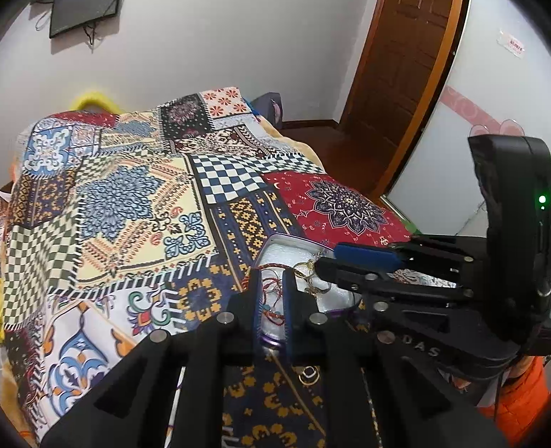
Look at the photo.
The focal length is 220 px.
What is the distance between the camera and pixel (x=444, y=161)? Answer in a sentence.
The camera's distance to pixel (x=444, y=161) comes out to 81.1 cm.
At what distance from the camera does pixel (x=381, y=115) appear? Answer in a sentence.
From where the picture was taken, pixel (x=381, y=115) is about 155.0 cm away.
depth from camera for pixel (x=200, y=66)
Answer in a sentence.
The camera's distance to pixel (x=200, y=66) comes out to 101.7 cm.
